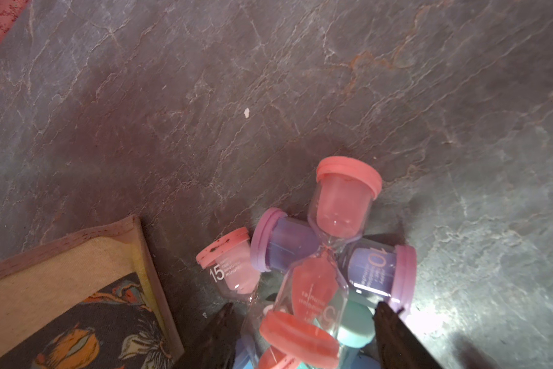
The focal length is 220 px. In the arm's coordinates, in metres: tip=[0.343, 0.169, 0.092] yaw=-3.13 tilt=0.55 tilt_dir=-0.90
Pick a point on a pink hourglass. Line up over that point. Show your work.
Pink hourglass: at (318, 282)
Going straight down, the gripper lands at: (315, 300)
Error right in the picture ≈ -0.001 m
Error up in the picture ≈ 0.005 m
Picture right, in the arm's axes = (cos(yaw), sin(yaw)) = (cos(-3.13), sin(-3.13)) = (-1.000, -0.012)
Picture up, in the arm's axes = (-sin(yaw), cos(yaw)) = (0.012, -1.000)
Move = error right · picture right + error up · picture up = -0.001 · (-1.000, -0.012) + 0.005 · (0.012, -1.000) = (0.001, -0.005) m
Goal = tip + move = (0.343, 0.169) + (0.001, -0.005) = (0.344, 0.164) m
Length of the move = √(0.001² + (-0.005)²) = 0.005 m
Lined up already (within 0.02 m)? 0.005 < 0.02, so yes
